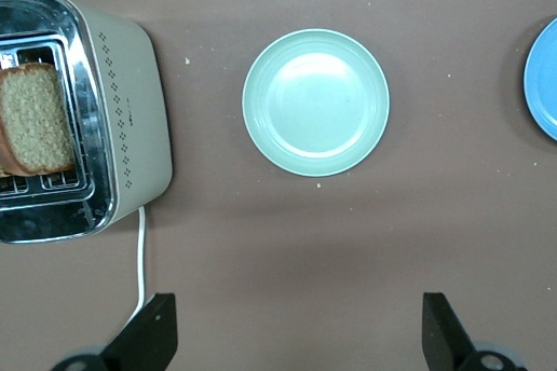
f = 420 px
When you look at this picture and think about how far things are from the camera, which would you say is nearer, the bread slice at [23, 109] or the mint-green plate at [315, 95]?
Closer: the bread slice

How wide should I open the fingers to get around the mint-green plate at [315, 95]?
Around 19.8 centimeters, I'd say.

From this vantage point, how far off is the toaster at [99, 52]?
That's 42.6 centimeters.

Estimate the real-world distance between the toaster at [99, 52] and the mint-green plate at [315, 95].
Straight line: 26.9 centimeters.

